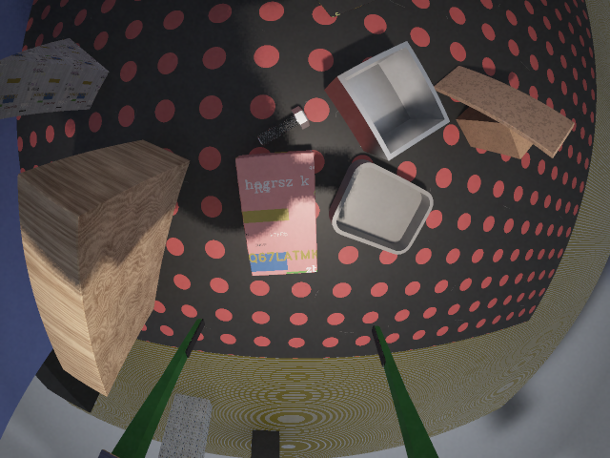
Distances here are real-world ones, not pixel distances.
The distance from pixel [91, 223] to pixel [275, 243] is 176 mm.
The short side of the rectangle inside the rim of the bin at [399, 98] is 58 mm.
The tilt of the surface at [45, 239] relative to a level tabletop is 0 degrees.
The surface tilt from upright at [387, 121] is 90 degrees.
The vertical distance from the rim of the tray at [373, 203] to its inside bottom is 19 mm.
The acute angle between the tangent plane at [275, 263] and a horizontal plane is 0 degrees.
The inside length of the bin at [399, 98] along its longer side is 66 mm.
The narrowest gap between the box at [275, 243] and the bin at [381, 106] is 44 mm.
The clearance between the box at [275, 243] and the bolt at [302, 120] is 8 mm.
